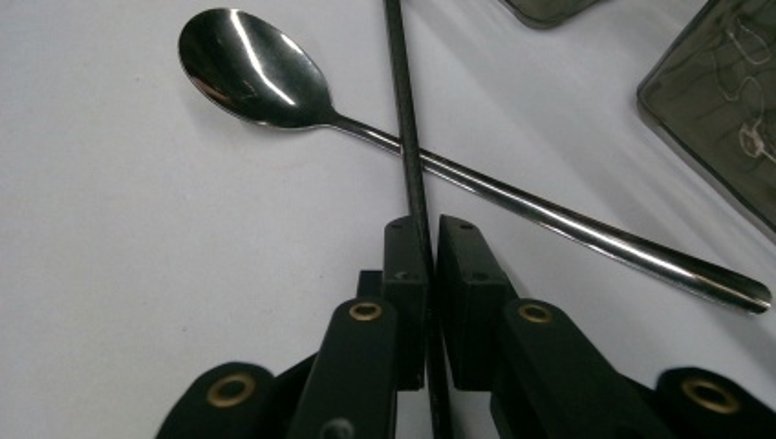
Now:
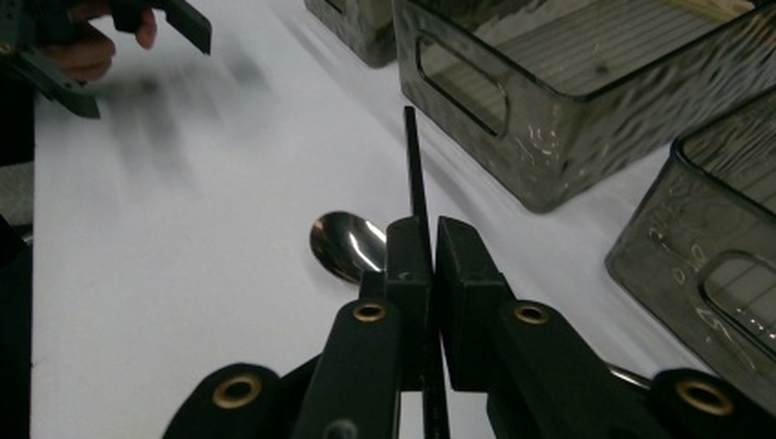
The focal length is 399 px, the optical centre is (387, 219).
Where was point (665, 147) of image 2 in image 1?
out of view
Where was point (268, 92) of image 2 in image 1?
out of view
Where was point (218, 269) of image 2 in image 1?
[46, 107]
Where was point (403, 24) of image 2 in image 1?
out of view
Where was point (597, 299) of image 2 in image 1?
[620, 147]
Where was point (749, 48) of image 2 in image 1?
out of view
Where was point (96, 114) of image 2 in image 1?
out of view
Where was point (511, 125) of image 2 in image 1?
out of view
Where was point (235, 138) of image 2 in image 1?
out of view
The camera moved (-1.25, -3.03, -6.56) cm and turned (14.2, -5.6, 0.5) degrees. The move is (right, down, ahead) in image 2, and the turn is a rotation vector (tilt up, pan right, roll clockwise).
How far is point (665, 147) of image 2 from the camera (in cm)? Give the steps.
In image 1: out of view, so can't triangulate
Estimated depth ≈ 23.7 cm
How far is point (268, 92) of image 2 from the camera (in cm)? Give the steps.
In image 1: out of view, so can't triangulate
Estimated depth ≈ 32.5 cm
